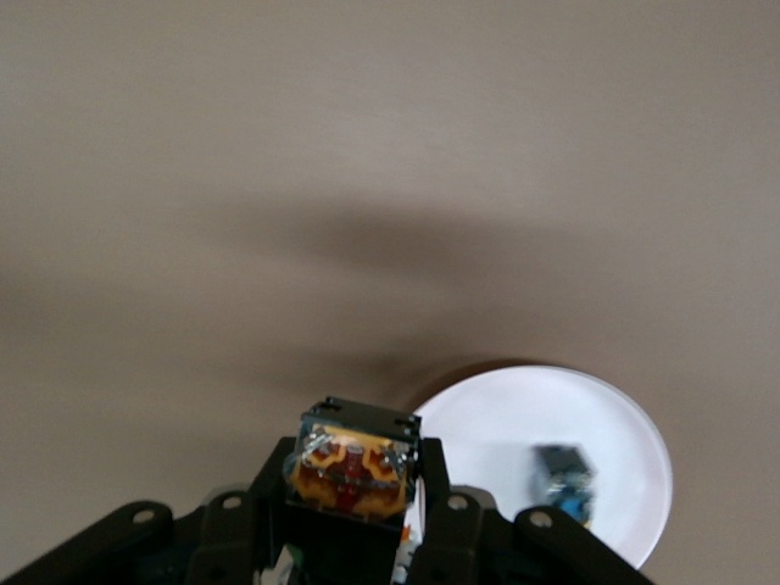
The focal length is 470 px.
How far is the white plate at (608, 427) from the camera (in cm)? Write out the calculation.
Real span ≈ 16.7 cm
Edges: (429, 399), (672, 494)
Span in the image = √((672 − 429)² + (494 − 399)²) = 261 px
Distance = focal length × real span / span in the image = 470 × 16.7 / 261 = 30.1 cm
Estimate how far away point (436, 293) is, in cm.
29.0
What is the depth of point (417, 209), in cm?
27.9
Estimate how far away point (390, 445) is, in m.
0.13
